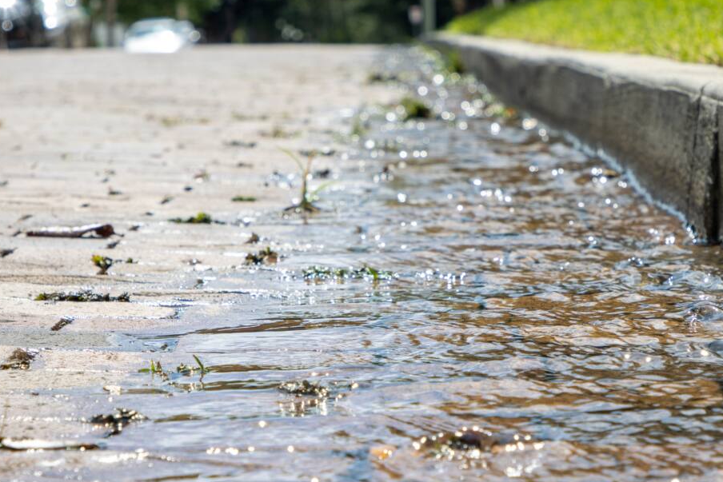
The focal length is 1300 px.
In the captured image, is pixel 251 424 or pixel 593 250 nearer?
pixel 251 424

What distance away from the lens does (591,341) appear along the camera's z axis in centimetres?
305

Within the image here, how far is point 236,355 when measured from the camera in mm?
2979

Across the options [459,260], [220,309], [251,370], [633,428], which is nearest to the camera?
[633,428]

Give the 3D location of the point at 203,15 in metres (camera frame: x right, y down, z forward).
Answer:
(-7.62, -10.89, 63.04)

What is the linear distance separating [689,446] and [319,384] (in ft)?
2.62

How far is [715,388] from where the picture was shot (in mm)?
2658

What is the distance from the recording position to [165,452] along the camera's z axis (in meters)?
2.34

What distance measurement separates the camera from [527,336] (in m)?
3.11

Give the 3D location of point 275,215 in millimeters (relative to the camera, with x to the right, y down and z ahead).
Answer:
(-330, -98, 4998)

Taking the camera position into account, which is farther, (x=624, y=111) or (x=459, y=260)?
(x=624, y=111)

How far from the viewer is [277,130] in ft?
26.7

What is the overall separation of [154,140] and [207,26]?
5977 centimetres

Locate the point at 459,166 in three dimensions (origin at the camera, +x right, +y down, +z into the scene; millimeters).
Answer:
(487, -370, 6442)

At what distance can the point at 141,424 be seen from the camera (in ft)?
8.18

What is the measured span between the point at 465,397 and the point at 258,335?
2.30ft

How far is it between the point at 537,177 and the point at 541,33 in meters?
7.10

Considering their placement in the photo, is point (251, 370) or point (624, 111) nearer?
point (251, 370)

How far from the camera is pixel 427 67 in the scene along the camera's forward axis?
62.7ft

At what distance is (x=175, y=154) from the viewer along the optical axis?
6.88 metres

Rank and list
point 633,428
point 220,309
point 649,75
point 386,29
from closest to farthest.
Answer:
1. point 633,428
2. point 220,309
3. point 649,75
4. point 386,29

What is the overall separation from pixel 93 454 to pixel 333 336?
911 millimetres

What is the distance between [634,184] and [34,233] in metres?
2.58
